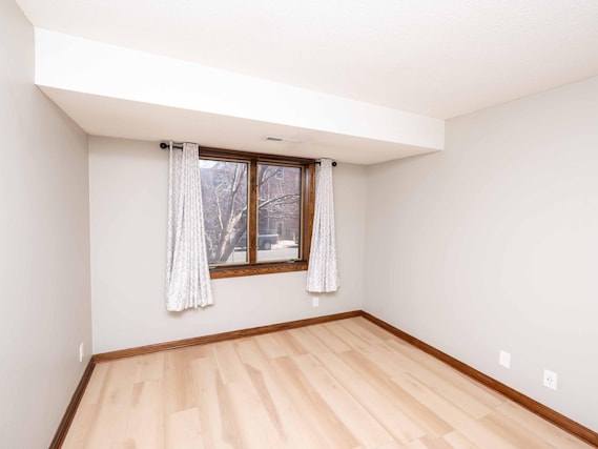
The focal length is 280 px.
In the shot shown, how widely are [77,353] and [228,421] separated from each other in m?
1.23

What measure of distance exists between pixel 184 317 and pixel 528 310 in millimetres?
2952

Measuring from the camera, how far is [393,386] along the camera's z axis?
2272 millimetres

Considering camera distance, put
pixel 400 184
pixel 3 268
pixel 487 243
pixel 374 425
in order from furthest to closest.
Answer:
pixel 400 184 → pixel 487 243 → pixel 374 425 → pixel 3 268

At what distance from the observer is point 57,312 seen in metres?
1.71

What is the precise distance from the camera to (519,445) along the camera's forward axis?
170 centimetres

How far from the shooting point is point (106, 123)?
79.6 inches

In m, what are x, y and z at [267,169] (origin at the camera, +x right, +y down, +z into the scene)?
(-0.36, -0.63, 3.24)

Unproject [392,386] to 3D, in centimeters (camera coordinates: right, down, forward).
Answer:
(76, 131, 227)

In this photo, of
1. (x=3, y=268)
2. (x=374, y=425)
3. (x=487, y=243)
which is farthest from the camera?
(x=487, y=243)

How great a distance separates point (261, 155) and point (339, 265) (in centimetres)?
169

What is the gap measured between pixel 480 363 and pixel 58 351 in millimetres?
3064

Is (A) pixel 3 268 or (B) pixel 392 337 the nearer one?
(A) pixel 3 268

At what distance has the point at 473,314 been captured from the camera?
2.40 meters

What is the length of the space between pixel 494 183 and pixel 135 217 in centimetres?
310

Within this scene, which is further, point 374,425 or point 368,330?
point 368,330

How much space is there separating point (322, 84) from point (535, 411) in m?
2.74

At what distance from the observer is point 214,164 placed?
295 centimetres

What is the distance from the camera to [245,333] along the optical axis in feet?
10.2

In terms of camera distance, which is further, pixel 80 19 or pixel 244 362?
pixel 244 362

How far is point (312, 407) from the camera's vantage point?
6.62 feet

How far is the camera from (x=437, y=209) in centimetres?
271

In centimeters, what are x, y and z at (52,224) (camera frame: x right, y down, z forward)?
(-144, 0, 165)
